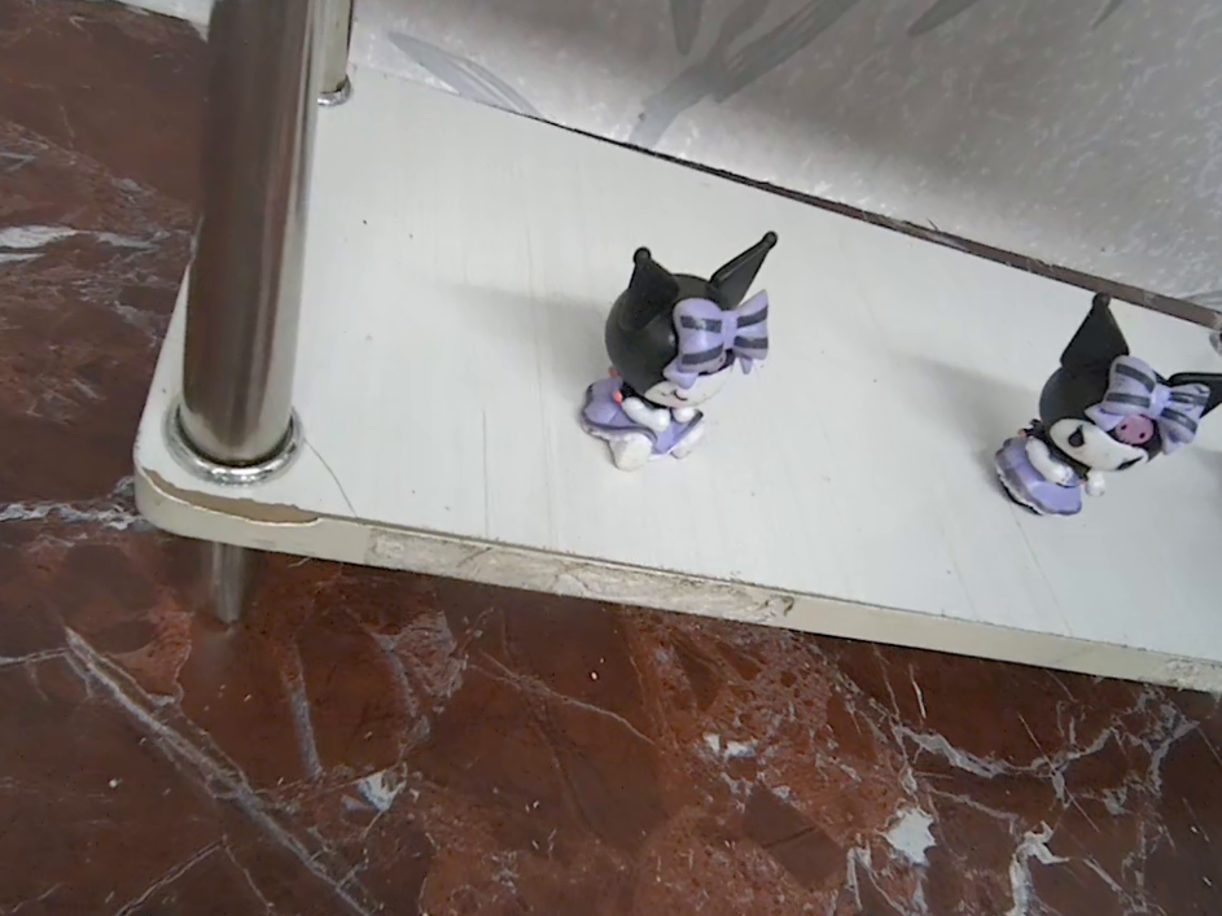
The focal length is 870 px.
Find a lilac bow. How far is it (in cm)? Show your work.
Location: (1142, 397)
Endpoints: (1108, 388), (1197, 424)
Size in the image = √((1197 - 1108)² + (424 - 388)²) = 96 px
True size ≈ 2.8 cm
Depth = focal length × true size / size in the image = 870 × 2.8 / 96 = 25.4 cm
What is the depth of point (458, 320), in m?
0.259
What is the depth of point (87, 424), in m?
0.274
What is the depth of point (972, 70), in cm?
53.6
